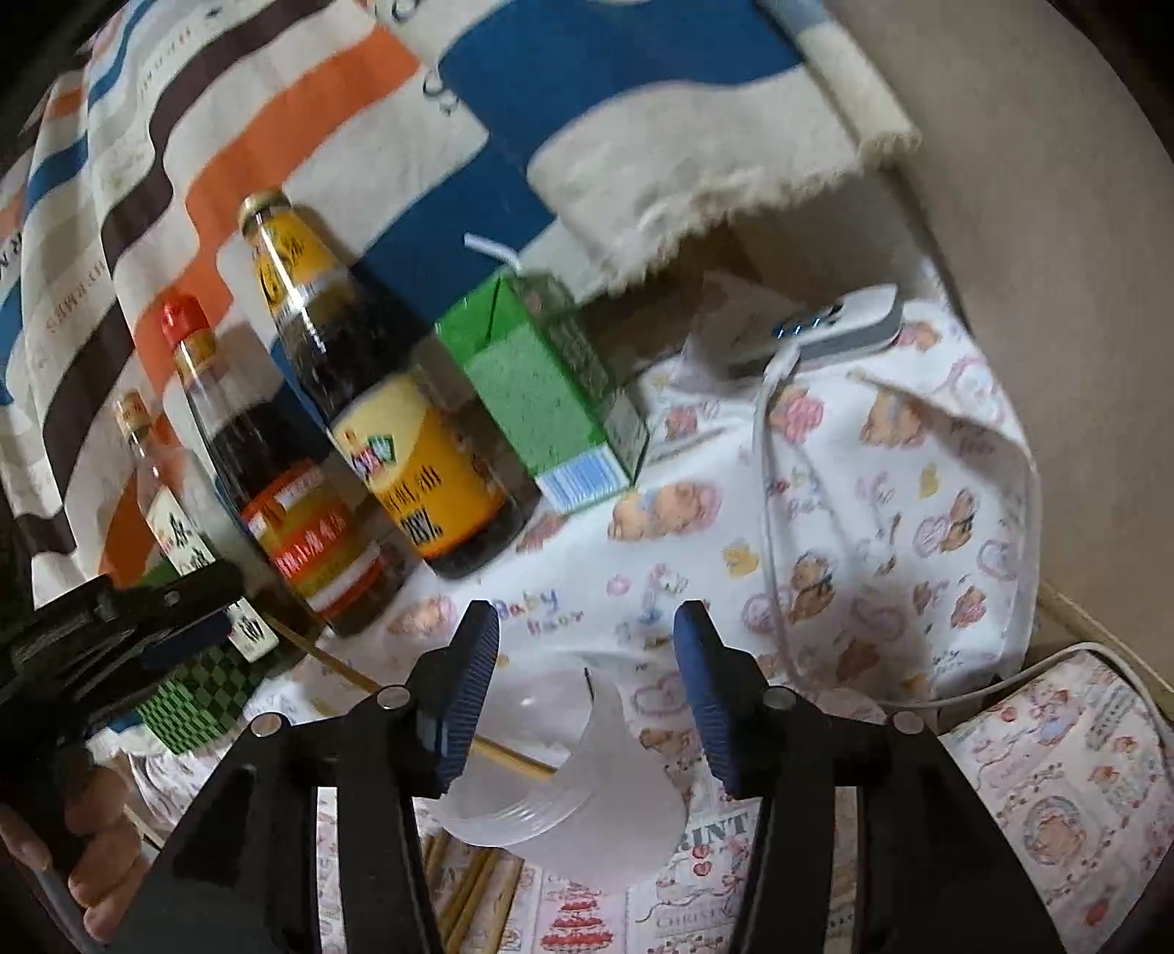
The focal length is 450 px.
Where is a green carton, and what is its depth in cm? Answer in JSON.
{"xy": [515, 336], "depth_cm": 17.5}
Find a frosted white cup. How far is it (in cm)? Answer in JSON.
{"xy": [605, 823], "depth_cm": 14.3}
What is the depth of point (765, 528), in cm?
19.2
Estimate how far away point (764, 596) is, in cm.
20.4
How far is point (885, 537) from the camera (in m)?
0.179
